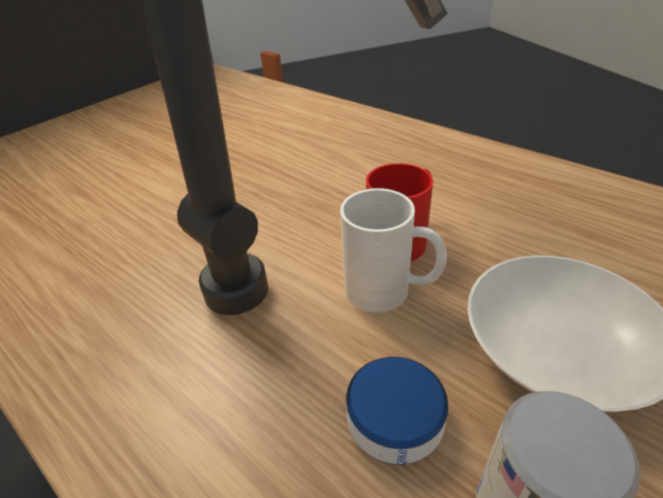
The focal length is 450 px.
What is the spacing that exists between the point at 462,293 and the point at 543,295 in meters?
0.08

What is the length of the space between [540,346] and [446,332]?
0.09m

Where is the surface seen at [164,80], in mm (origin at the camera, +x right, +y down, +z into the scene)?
(-132, -133, 353)

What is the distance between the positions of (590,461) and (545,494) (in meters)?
0.03

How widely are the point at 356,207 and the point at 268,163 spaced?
0.32 m

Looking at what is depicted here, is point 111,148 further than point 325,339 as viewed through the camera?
Yes

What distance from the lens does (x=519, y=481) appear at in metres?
0.25

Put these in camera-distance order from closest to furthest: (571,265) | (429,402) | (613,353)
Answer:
(429,402)
(613,353)
(571,265)

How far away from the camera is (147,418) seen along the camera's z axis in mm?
406

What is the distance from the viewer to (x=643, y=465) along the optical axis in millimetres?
352

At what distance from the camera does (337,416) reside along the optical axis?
39.8cm

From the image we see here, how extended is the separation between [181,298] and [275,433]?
0.21m

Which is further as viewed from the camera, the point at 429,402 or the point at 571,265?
the point at 571,265

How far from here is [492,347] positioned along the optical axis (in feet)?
1.40

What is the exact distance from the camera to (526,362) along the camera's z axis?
16.73 inches

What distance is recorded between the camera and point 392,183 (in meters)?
0.56

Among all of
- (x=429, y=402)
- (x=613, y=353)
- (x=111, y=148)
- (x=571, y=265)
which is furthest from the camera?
(x=111, y=148)

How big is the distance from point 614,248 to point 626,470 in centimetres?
37.2

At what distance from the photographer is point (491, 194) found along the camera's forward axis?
25.52 inches

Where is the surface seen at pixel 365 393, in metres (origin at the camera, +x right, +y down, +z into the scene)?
(0.029, 0.121, 0.375)

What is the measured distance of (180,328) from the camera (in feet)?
1.60

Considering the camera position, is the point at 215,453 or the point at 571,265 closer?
the point at 215,453

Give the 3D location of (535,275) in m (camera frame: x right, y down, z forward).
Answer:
(0.222, 0.028, 0.484)
